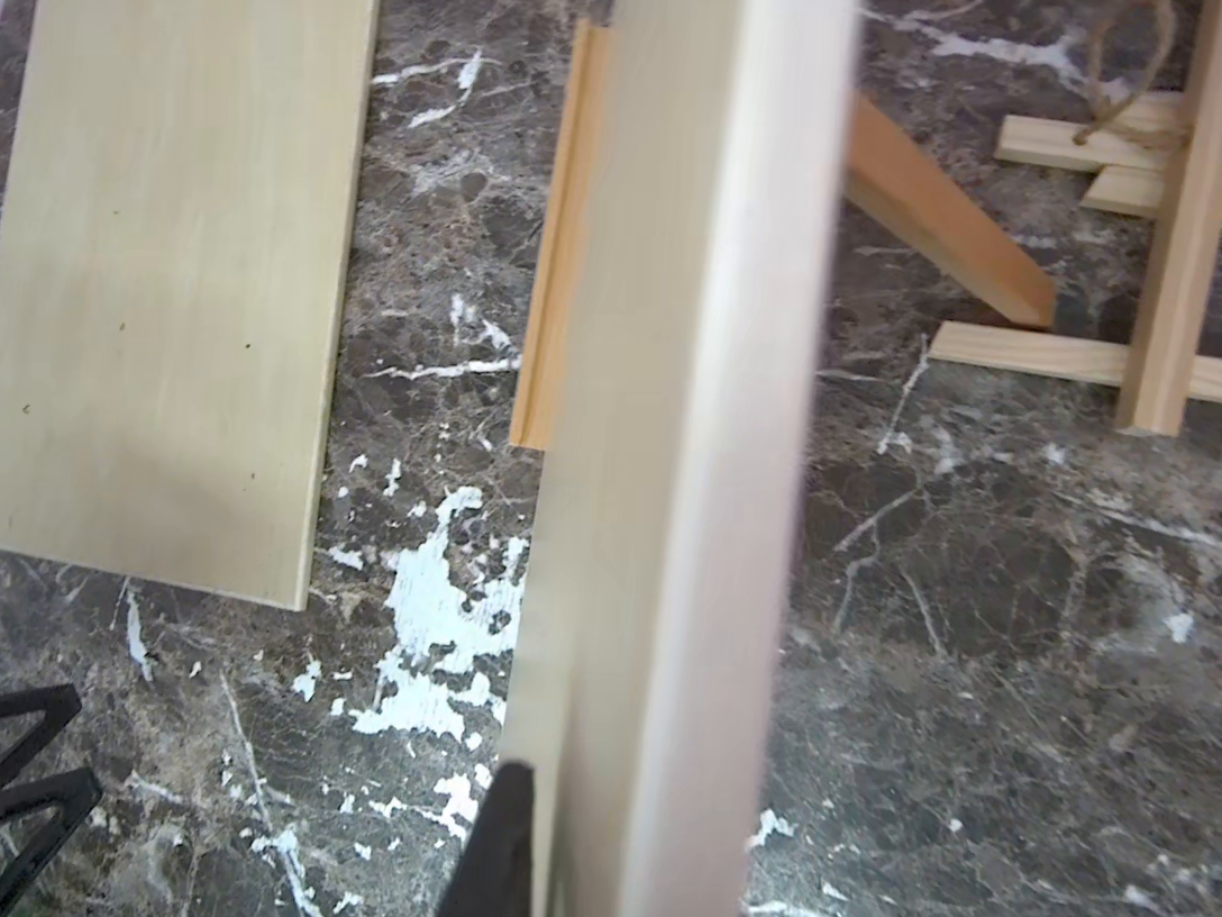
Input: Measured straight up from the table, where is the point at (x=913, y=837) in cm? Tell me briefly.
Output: Its height is 0.0 cm.
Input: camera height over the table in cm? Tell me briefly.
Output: It's 37.6 cm up.
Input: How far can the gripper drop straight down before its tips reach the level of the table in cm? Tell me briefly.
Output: The tips are 28.0 cm up.
